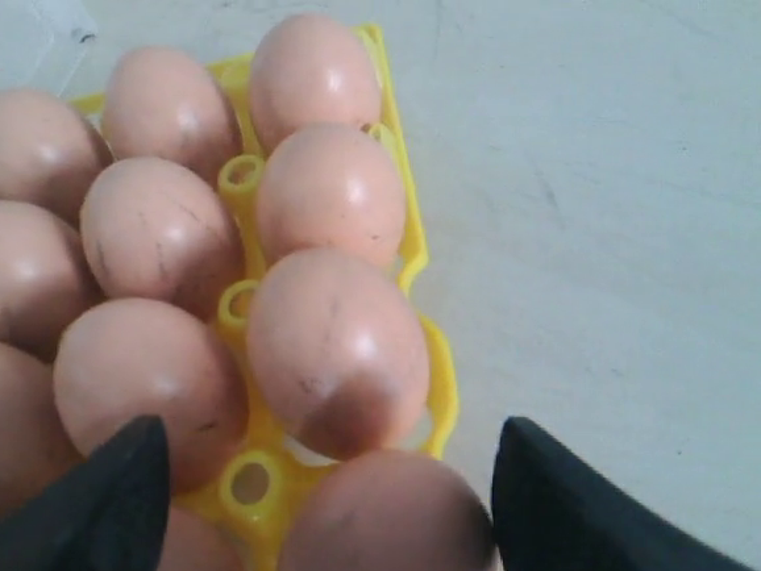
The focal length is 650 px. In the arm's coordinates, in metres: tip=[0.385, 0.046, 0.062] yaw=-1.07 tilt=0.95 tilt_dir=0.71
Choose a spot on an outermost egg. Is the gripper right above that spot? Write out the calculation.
Outermost egg: at (379, 546)
Spot straight below the gripper: (336, 463)
Error right in the image ≈ 0.008 m
Error up in the image ≈ -0.016 m
Image right, in the arm's axes = (cos(yaw), sin(yaw)) = (cos(-1.07), sin(-1.07)) = (0.480, -0.877)
Image up, in the arm's axes = (-sin(yaw), cos(yaw)) = (0.877, 0.480)
Move = error right * image right + error up * image up = 0.008 * (0.480, -0.877) + (-0.016) * (0.877, 0.480) = (-0.010, -0.015) m
Goal = tip + move = (0.385, 0.046) + (-0.010, -0.015) = (0.375, 0.031) m
Length of the move = sqrt((-0.010)^2 + (-0.015)^2) = 0.018 m
Lined up (within 0.02 m)? 0.018 < 0.02, so yes
